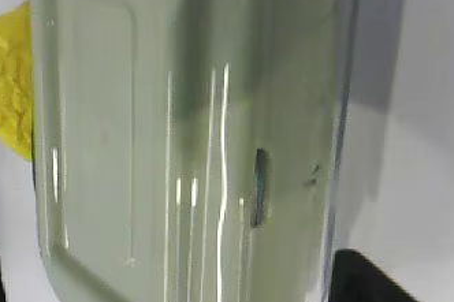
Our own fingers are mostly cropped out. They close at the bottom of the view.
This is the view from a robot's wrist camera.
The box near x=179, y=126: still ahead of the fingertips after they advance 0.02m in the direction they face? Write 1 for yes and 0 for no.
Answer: 1
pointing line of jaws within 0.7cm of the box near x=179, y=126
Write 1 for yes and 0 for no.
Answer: 0
